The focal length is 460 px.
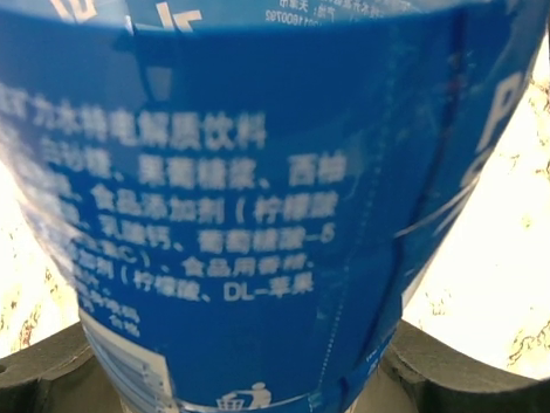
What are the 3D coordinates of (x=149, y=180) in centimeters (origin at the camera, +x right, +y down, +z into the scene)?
(-1.3, -0.3, 4.6)

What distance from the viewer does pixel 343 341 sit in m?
0.065

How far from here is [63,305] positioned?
0.864ft

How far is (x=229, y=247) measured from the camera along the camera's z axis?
0.050 meters

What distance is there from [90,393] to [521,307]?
0.246 meters

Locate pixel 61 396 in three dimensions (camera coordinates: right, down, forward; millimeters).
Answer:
(-34, 30, 71)

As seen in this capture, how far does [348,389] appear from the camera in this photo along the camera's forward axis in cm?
7.7

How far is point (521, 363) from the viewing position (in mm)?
248

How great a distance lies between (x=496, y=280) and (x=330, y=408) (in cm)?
21.6

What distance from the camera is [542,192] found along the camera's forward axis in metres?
0.270

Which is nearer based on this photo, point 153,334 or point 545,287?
point 153,334

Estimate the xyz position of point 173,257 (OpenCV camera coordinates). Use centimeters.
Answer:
(-1.1, 0.6, 5.1)

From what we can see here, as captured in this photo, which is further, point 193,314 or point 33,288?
point 33,288

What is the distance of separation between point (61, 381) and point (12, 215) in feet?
0.800

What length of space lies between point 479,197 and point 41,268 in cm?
26.3

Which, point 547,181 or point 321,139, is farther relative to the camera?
point 547,181

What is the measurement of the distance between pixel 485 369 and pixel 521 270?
21.2 cm

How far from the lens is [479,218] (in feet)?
0.879

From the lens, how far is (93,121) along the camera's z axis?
44 millimetres

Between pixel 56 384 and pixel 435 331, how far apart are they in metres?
0.225

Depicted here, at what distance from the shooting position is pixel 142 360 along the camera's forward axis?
2.53 inches
